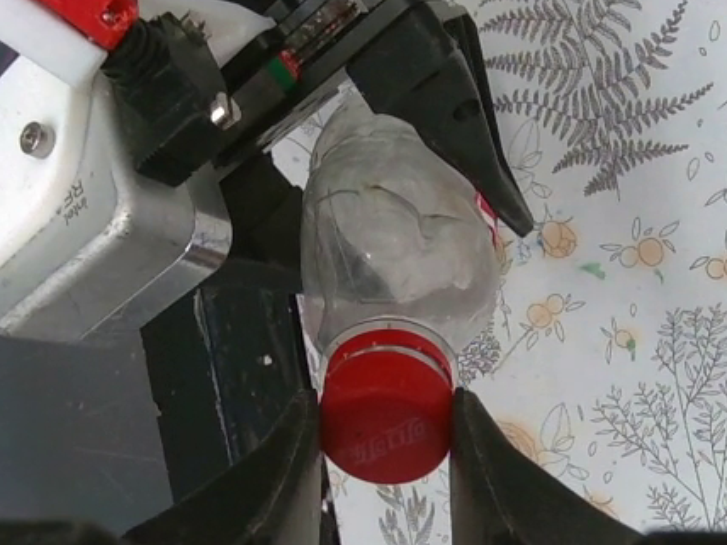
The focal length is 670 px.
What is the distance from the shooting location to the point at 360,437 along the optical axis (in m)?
0.13

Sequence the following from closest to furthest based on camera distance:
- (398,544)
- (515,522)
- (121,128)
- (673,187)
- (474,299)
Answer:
(515,522), (121,128), (474,299), (673,187), (398,544)

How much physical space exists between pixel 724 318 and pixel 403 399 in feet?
0.74

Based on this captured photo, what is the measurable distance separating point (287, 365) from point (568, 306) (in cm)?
17.1

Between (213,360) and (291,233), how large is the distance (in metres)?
0.22

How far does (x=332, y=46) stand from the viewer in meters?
0.15

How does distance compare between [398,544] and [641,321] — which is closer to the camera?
[641,321]

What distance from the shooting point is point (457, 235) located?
0.18 metres

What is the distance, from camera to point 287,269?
8.78 inches

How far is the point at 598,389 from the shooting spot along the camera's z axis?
31.8cm

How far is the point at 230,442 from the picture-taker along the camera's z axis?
0.42 metres

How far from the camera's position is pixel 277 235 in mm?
227

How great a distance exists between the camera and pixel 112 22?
92mm

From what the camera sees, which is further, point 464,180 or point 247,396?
point 247,396

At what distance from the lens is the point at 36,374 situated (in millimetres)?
506

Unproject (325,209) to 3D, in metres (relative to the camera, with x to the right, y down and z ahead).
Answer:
(-0.010, -0.017, 0.184)

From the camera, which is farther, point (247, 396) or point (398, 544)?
point (247, 396)

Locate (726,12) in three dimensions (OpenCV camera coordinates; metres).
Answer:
(0.159, -0.114, 0.290)

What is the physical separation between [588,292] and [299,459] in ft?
0.82

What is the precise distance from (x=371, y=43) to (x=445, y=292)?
0.213 feet

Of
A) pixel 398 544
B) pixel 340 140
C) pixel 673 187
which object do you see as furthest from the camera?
pixel 398 544

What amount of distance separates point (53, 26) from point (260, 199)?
0.475ft

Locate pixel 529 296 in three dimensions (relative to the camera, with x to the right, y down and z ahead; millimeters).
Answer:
(84, 12, 333)
